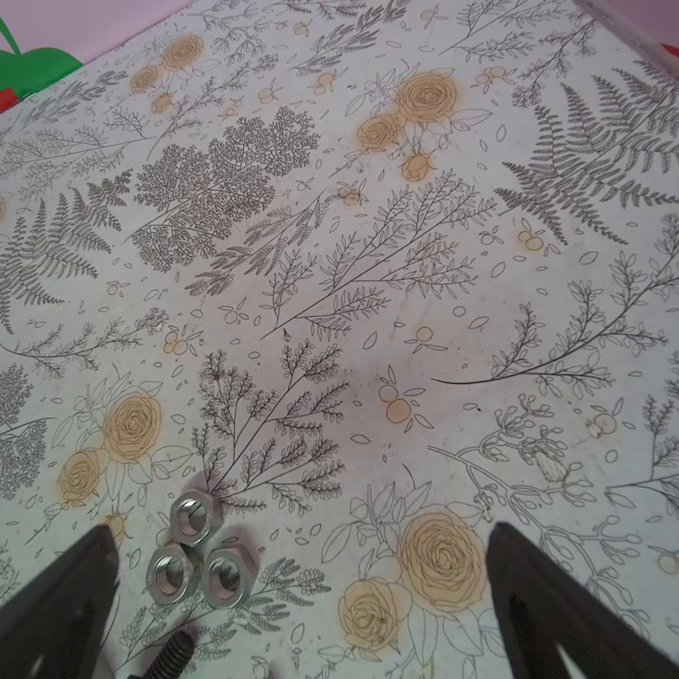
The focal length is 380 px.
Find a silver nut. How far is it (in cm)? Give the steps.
Location: (231, 571)
Endpoints: (201, 576), (256, 576)
Size in pixels = 256 - 201 = 55 px
True size ≈ 2.7 cm
Depth = focal length × true size / size in pixels = 380 × 2.7 / 55 = 18.7 cm
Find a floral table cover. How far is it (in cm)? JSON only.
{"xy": [374, 267], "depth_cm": 23.3}
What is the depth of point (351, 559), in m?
0.185
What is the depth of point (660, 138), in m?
0.220
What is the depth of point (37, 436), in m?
0.246
